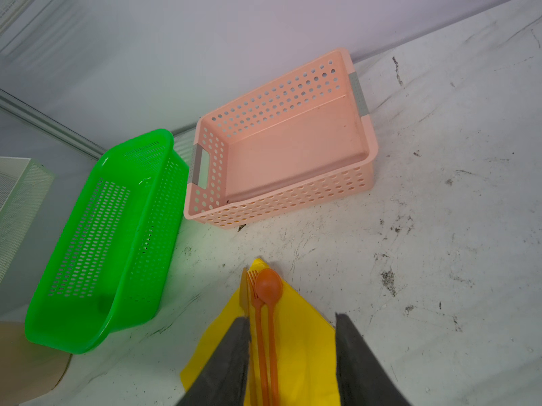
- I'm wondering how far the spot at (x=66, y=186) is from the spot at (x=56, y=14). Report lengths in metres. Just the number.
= 0.424
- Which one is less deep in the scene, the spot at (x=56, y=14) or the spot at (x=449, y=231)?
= spot at (x=449, y=231)
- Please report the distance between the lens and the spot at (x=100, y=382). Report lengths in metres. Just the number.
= 0.435
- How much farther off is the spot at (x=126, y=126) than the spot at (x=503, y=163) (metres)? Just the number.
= 0.417
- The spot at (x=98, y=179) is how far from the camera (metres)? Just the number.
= 0.564
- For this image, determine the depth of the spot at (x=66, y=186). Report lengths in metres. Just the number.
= 0.693
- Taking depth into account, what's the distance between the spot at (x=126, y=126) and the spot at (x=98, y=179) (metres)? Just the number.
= 0.183
